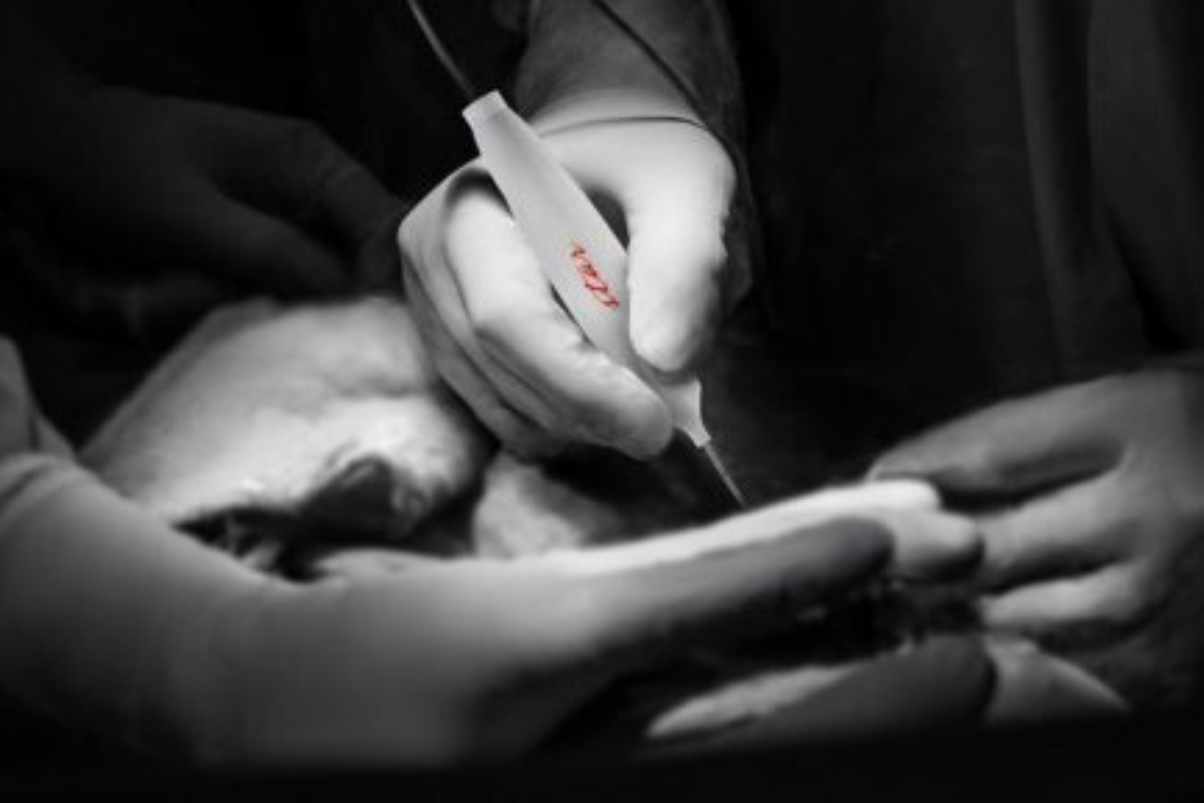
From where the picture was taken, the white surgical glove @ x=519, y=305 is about 77 cm away.
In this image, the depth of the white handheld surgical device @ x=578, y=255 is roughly 77 cm.
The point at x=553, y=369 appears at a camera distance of 75 cm.
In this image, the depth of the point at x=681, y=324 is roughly 76 cm.
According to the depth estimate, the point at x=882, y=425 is 76 cm from the camera.
